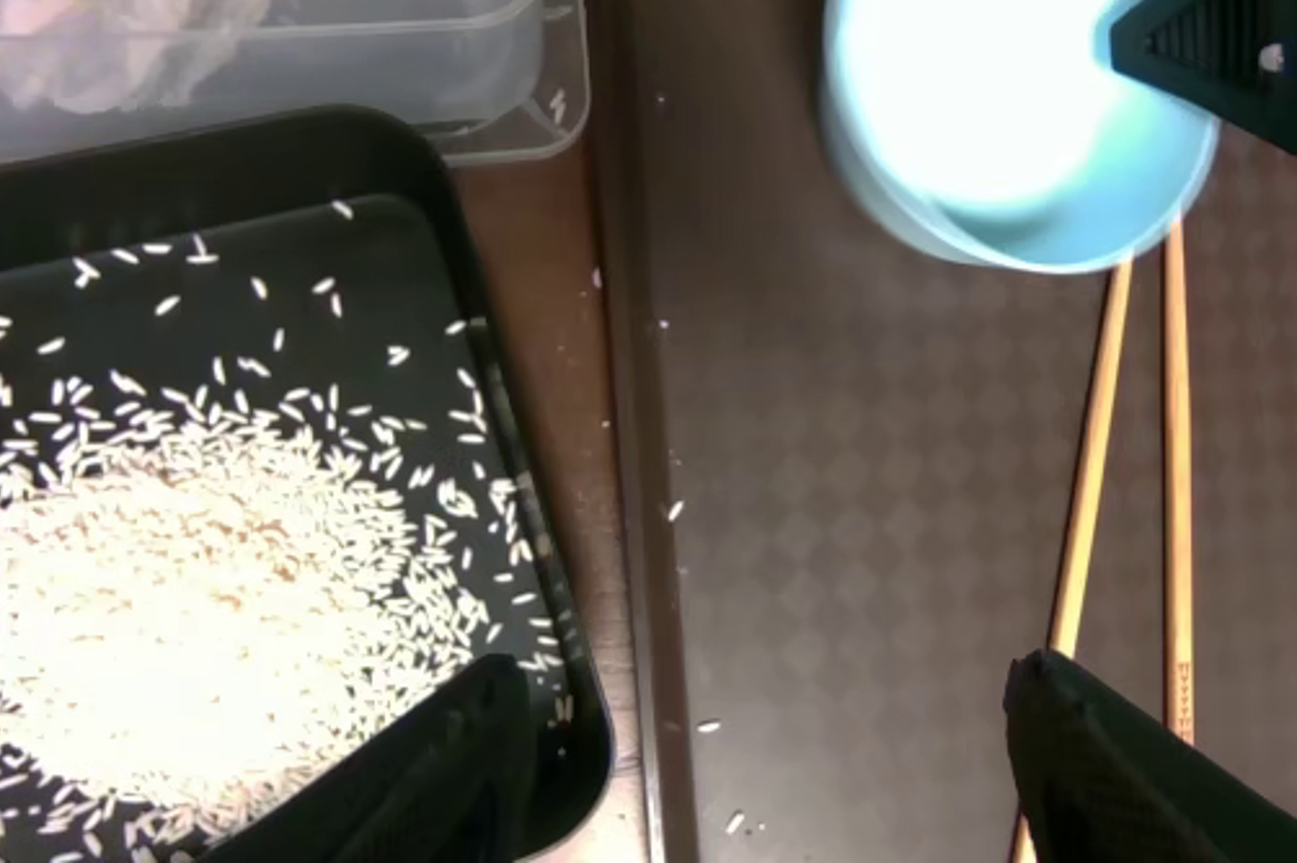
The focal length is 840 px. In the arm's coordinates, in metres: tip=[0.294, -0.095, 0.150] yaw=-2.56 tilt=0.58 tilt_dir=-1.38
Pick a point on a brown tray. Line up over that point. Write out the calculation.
Brown tray: at (851, 375)
Going straight down, the gripper lands at: (630, 552)
Error right in the picture ≈ 0.068 m
Error up in the picture ≈ 0.055 m
Picture right, in the arm's axes = (cos(yaw), sin(yaw)) = (cos(-2.56), sin(-2.56)) = (-0.836, -0.549)
Picture up, in the arm's axes = (-sin(yaw), cos(yaw)) = (0.549, -0.836)
Move = error right × picture right + error up × picture up = 0.068 × (-0.836, -0.549) + 0.055 × (0.549, -0.836) = (-0.027, -0.083) m
Target = tip + move = (0.294, -0.095) + (-0.027, -0.083) = (0.267, -0.178) m
Distance to move = √((-0.027)² + (-0.083)²) = 0.087 m
Lined up to begin with (within 0.02 m)? 0.087 ≥ 0.02, so no
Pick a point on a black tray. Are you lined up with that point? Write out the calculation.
Black tray: at (244, 187)
Going straight down, the gripper lands at: (630, 552)
Error right in the picture ≈ -0.103 m
Error up in the picture ≈ 0.096 m
Picture right, in the arm's axes = (cos(yaw), sin(yaw)) = (cos(-2.56), sin(-2.56)) = (-0.836, -0.549)
Picture up, in the arm's axes = (-sin(yaw), cos(yaw)) = (0.549, -0.836)
Move = error right × picture right + error up × picture up = -0.103 × (-0.836, -0.549) + 0.096 × (0.549, -0.836) = (0.139, -0.024) m
Target = tip + move = (0.294, -0.095) + (0.139, -0.024) = (0.433, -0.119) m
Distance to move = √(0.139² + (-0.024)²) = 0.141 m
Lined up (within 0.02 m)? 0.141 ≥ 0.02, so no
